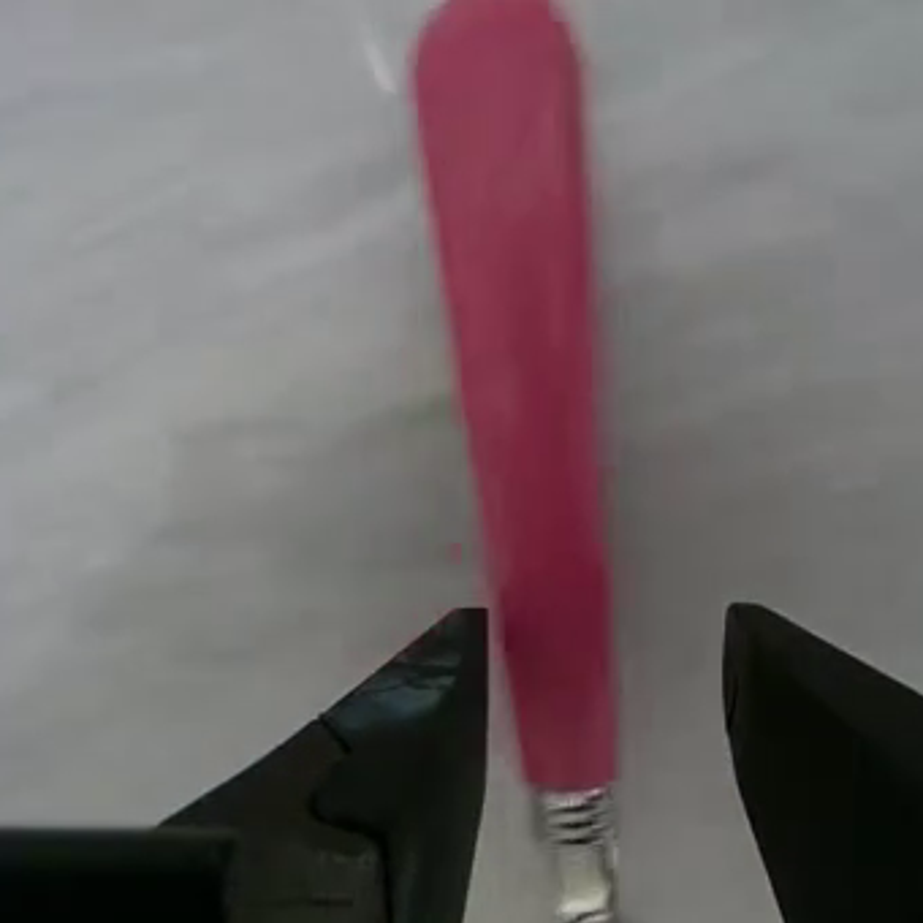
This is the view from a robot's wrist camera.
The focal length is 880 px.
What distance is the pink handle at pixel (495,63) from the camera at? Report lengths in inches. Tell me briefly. I'd estimate 4.0 inches.
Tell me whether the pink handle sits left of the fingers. Yep.
